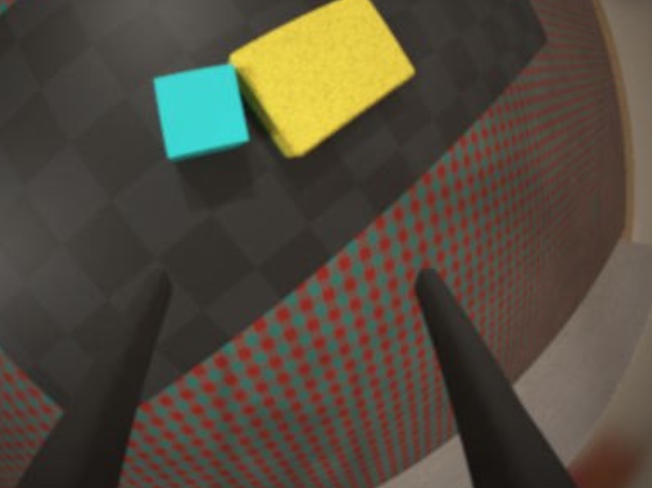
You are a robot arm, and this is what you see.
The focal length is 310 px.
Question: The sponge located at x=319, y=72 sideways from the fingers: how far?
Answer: 1.5 centimetres to the right

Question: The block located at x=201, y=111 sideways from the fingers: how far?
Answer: 4.3 centimetres to the left

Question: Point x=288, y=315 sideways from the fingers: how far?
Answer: 0.3 centimetres to the left

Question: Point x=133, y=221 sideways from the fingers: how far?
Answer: 9.5 centimetres to the left

